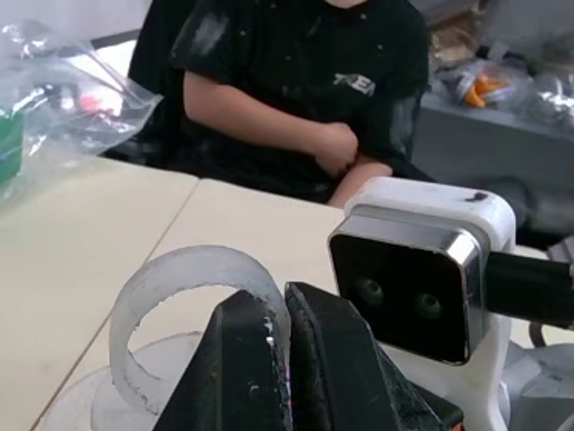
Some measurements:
The distance between the lens and the point at (237,82) is 0.993 m.
Relative to the camera, the person at (311,26) sits at a depth of 0.977 m.
The point at (413,113) has a depth from the camera of 1.027 m.
